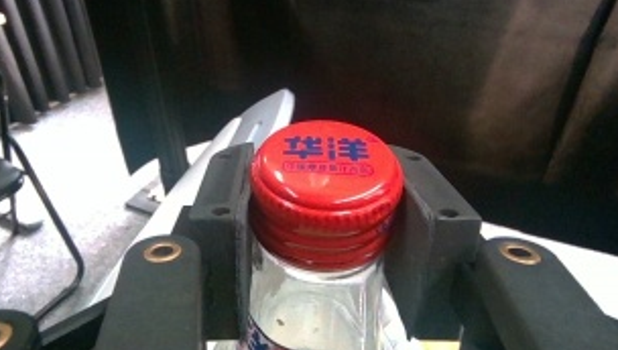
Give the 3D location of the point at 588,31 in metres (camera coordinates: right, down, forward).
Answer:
(0.613, -0.316, 1.011)

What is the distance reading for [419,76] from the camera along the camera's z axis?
120.6 centimetres

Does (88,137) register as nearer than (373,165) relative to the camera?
No

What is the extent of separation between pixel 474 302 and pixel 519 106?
3.934 ft

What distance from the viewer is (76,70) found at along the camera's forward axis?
7.420 feet

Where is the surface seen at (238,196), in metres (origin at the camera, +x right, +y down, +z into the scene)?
(-0.014, 0.004, 0.084)

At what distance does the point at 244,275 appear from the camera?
0.271ft

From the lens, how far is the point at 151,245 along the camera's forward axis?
0.236 feet

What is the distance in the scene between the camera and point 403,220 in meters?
0.09

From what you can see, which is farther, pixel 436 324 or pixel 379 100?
pixel 379 100

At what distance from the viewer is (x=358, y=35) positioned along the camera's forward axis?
1.21 m

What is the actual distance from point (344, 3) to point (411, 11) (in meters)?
0.18

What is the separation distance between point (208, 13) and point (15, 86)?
3.936 feet

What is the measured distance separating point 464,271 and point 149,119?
151.8 cm

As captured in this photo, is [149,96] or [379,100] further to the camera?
[149,96]

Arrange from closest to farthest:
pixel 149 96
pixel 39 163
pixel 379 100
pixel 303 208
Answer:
pixel 303 208 < pixel 379 100 < pixel 149 96 < pixel 39 163

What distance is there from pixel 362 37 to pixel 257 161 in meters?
1.18

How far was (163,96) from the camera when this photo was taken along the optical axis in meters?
1.41

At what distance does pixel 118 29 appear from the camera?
1.25m

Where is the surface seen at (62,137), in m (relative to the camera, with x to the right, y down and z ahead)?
(-1.173, -0.178, 2.001)

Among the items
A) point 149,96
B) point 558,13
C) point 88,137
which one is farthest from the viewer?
point 88,137

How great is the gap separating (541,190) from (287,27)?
33.00 inches

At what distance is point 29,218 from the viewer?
60.01 inches
